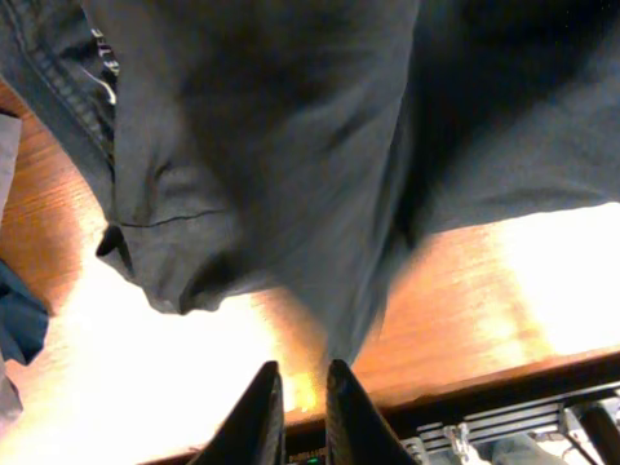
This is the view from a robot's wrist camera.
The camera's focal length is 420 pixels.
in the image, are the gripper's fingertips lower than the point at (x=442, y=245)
yes
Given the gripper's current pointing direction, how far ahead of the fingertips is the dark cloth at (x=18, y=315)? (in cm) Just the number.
13.8
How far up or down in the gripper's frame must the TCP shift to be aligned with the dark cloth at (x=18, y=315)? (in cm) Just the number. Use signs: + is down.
8.8
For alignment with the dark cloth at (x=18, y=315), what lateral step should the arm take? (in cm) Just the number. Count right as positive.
-18.0
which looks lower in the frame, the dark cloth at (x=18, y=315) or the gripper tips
the gripper tips
